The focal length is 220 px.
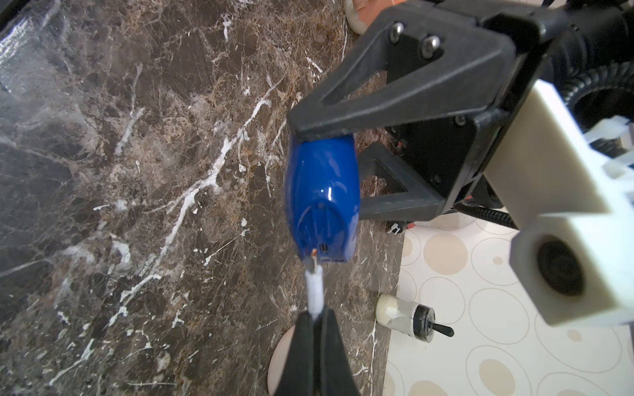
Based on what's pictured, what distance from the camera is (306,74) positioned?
36.1 cm

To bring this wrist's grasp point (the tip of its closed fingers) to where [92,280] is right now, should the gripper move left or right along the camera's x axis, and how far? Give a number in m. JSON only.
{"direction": "left", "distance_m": 0.182}

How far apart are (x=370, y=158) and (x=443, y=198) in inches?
2.17

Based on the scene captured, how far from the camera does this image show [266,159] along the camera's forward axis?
0.993ft

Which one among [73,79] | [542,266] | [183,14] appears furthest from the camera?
[183,14]

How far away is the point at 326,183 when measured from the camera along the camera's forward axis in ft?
0.273

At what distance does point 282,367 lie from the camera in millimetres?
293

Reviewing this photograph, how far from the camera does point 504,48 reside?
73 mm

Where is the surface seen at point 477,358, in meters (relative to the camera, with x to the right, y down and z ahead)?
(0.353, 0.330, 0.484)

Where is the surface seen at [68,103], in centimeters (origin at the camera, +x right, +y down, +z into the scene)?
(-19.4, -6.9, 17.3)

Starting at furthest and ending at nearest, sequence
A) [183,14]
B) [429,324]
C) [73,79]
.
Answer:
[429,324] → [183,14] → [73,79]

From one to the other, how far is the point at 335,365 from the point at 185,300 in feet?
0.725

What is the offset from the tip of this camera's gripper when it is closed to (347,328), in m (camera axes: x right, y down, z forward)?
(0.059, 0.186, 0.331)

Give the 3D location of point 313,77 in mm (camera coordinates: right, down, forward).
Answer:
(-4, -189, 374)

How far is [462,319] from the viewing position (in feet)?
1.725

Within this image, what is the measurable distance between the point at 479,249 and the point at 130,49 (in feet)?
2.365

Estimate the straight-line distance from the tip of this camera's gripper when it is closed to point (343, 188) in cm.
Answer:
5.6

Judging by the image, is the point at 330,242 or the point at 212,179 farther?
the point at 212,179

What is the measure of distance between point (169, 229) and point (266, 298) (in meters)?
0.148

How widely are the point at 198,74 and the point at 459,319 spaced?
679 mm

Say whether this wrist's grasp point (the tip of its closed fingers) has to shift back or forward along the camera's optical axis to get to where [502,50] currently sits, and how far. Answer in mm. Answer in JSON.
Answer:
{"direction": "back", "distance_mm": 23}

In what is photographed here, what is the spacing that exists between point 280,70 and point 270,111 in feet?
0.209

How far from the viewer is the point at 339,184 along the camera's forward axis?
0.084 m

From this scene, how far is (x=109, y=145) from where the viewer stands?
18.9cm

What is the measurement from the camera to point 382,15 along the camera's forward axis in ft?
0.346

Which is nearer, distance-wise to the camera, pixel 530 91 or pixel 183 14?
pixel 530 91

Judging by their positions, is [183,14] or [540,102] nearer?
[540,102]
